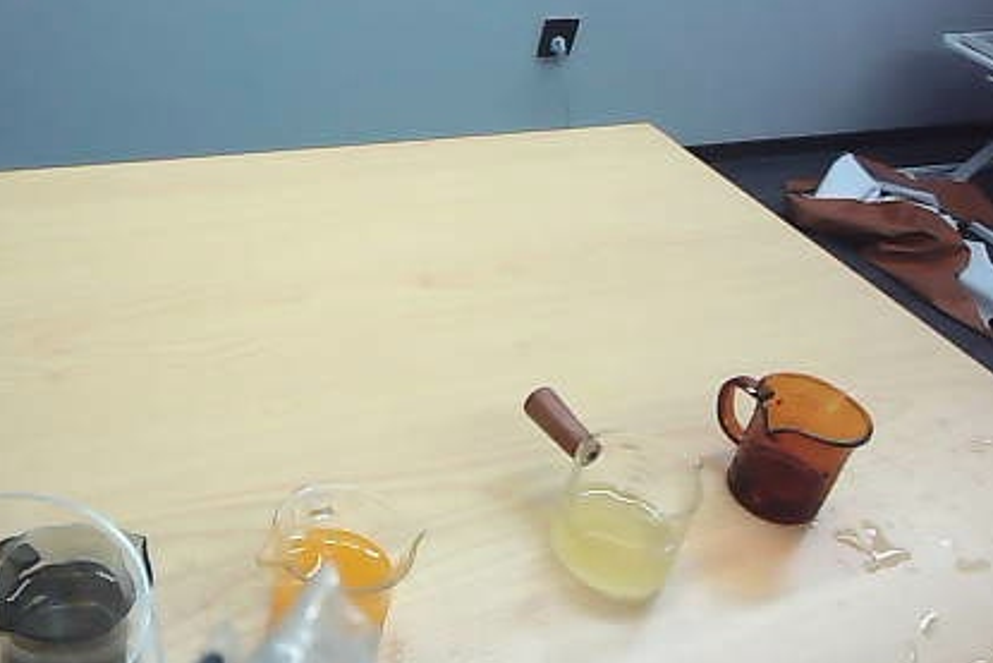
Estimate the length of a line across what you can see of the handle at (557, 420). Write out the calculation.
Actual span: about 4.6 cm
Edge pixels: (531, 394), (594, 456)
Span in the image = sqrt((594 - 531)^2 + (456 - 394)^2) = 88 px
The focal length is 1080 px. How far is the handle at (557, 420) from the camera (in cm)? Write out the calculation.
Distance = focal length * actual span / span in the image = 1080 * 4.6 / 88 = 56.5 cm
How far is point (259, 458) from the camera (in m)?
0.568
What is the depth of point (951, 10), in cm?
288.2
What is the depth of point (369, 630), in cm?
45.7
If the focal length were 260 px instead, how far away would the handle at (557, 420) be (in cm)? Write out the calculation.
Distance = focal length * actual span / span in the image = 260 * 4.6 / 88 = 13.6 cm
